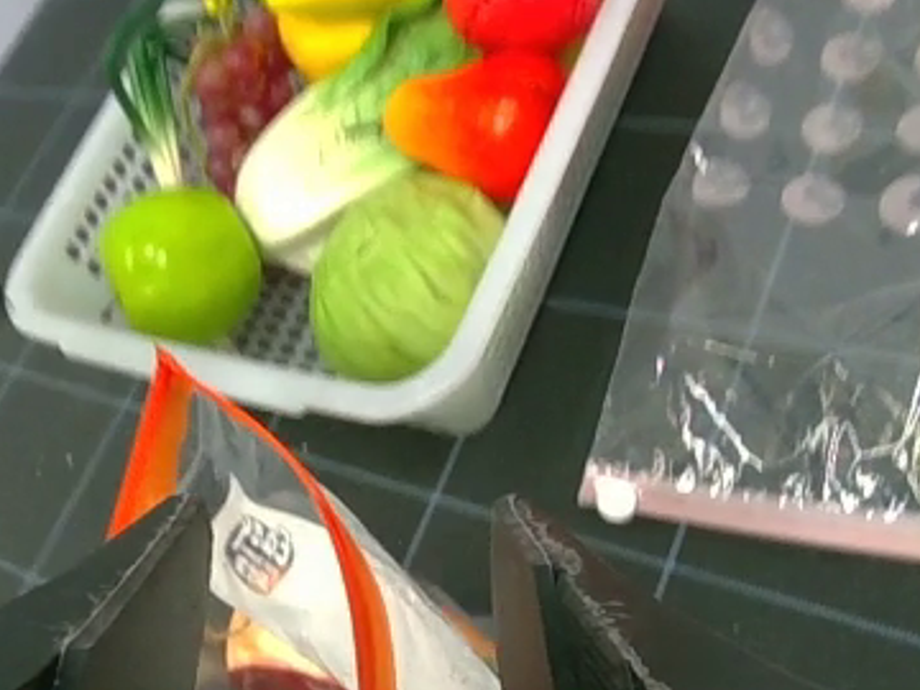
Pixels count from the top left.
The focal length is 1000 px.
| closer: the cabbage at <407, 249> or the green apple at <175, 249> | the cabbage |
| the green apple at <175, 249> width, estimated | 6.8 cm |
